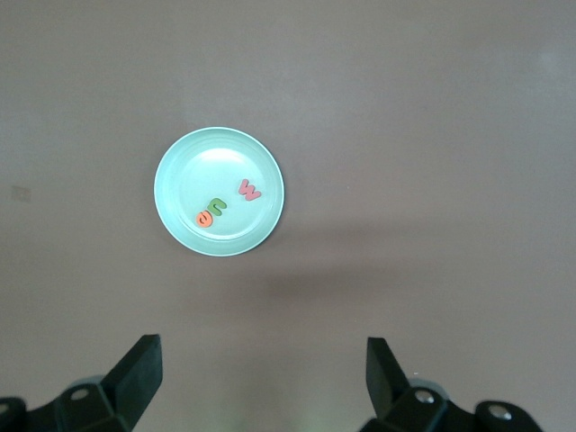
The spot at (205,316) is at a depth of 59.1 centimetres.
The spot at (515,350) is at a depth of 59.6 centimetres.
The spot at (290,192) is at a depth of 55.6 centimetres.
